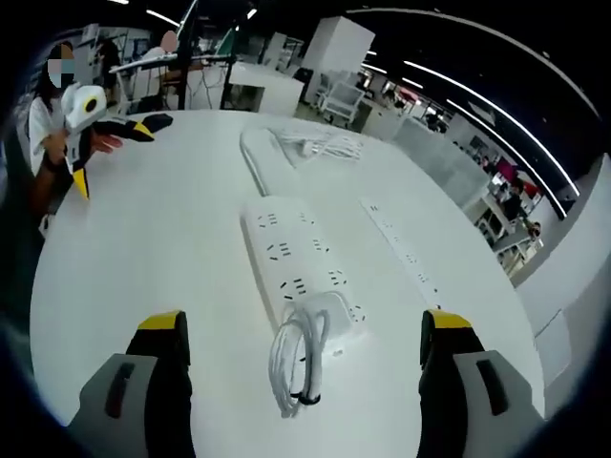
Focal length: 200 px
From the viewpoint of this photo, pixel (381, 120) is 242.7 cm away.
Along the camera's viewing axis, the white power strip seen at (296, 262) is 20.6 cm out.
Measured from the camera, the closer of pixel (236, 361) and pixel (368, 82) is pixel (236, 361).
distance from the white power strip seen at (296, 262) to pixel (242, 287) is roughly 6.4 cm
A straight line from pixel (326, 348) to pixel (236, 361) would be 8.6 cm long.
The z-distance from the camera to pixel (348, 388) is 15.2 cm.
